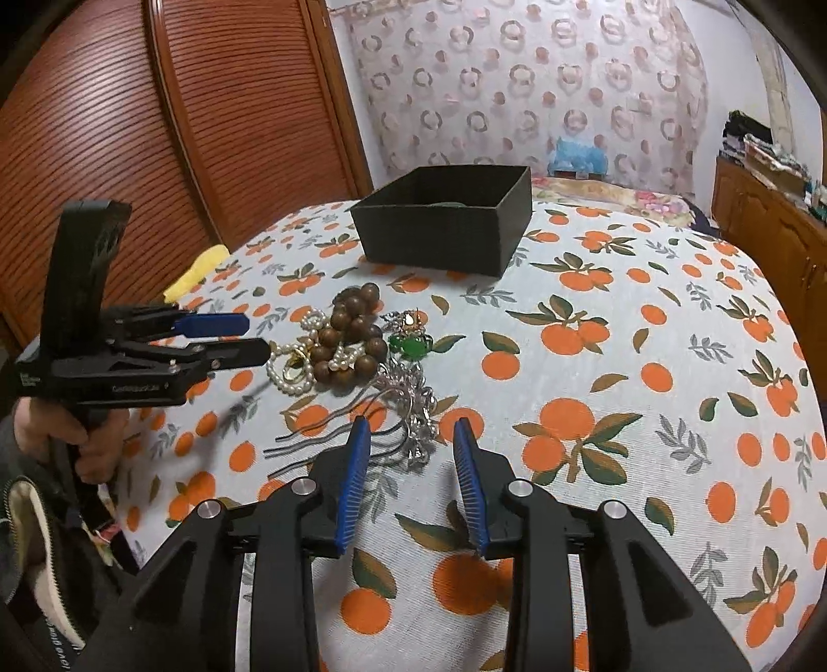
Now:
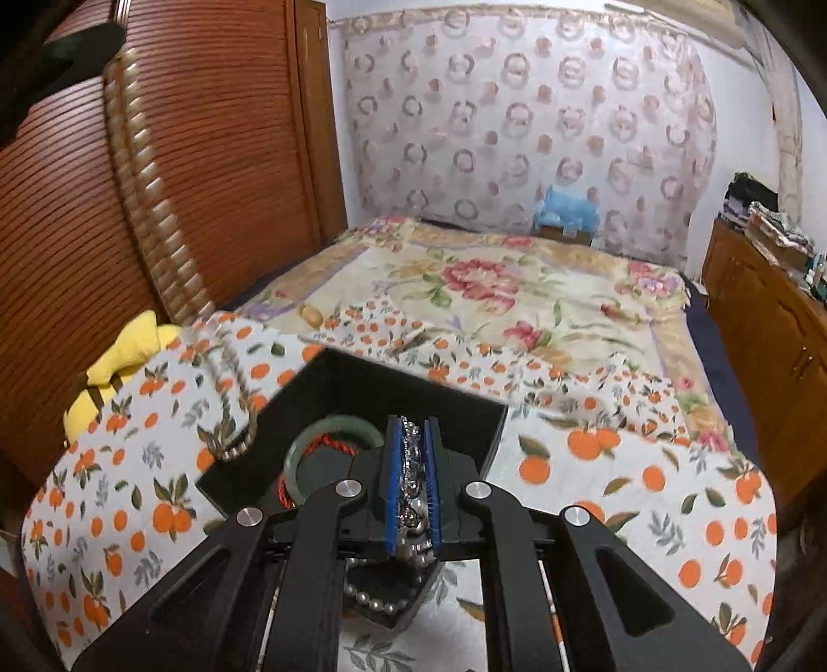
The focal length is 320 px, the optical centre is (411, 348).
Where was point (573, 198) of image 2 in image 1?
[582, 146]
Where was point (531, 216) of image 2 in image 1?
[545, 165]
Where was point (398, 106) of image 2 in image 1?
[409, 78]
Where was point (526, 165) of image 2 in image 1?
[534, 120]
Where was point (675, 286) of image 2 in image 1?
[680, 209]
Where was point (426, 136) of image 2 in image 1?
[439, 103]
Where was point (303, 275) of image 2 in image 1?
hidden
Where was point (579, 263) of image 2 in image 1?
[590, 193]
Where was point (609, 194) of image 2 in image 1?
[615, 140]
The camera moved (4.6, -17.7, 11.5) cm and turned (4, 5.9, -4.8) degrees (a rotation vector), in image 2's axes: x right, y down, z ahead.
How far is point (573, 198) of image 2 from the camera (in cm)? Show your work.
Same point in image 1: (582, 146)
Lens distortion: too large to triangulate
Depth ≈ 152.5 cm
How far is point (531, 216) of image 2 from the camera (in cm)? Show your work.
Same point in image 1: (545, 165)
Lens distortion: too large to triangulate
Depth ≈ 173.0 cm
